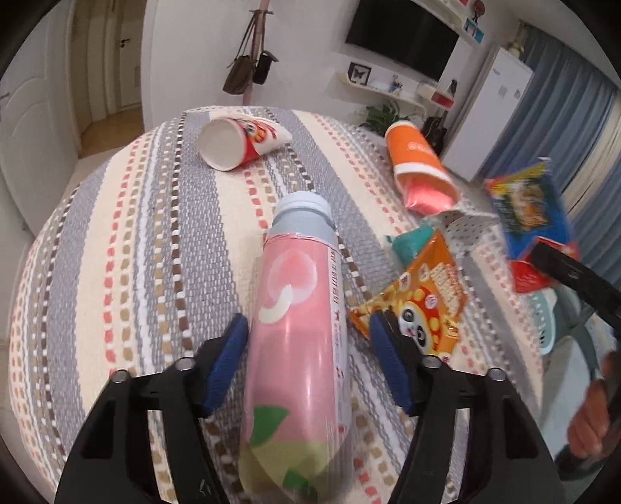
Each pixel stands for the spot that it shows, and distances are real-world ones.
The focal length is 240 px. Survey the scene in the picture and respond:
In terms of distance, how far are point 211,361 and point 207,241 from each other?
0.106 meters

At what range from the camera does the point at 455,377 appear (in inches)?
2.59

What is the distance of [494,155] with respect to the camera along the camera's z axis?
201.0cm

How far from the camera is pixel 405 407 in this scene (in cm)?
6.4

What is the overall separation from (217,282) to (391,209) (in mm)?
180

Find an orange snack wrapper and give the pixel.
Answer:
(422, 294)

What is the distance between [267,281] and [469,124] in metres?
2.776

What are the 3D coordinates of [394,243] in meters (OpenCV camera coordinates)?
(0.072, -0.012, 0.200)

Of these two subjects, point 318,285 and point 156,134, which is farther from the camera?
point 156,134

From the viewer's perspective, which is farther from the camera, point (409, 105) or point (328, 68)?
point (409, 105)

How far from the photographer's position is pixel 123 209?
15.2 cm

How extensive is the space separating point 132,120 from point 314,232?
8.643 ft

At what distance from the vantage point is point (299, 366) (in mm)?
88

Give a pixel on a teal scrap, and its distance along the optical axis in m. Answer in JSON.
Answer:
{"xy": [410, 238], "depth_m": 0.181}

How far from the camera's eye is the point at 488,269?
0.754 feet

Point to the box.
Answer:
(531, 217)

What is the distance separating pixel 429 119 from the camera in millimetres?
2017

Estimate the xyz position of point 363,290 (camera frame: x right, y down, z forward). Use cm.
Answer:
(3.8, 2.4, 17.1)

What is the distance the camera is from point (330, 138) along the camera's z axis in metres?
0.281

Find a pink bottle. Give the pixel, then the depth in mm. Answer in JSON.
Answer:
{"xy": [299, 342], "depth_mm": 94}

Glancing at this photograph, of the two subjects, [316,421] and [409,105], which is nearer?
[316,421]

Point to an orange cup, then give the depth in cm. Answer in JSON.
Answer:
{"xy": [419, 163], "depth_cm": 22.5}
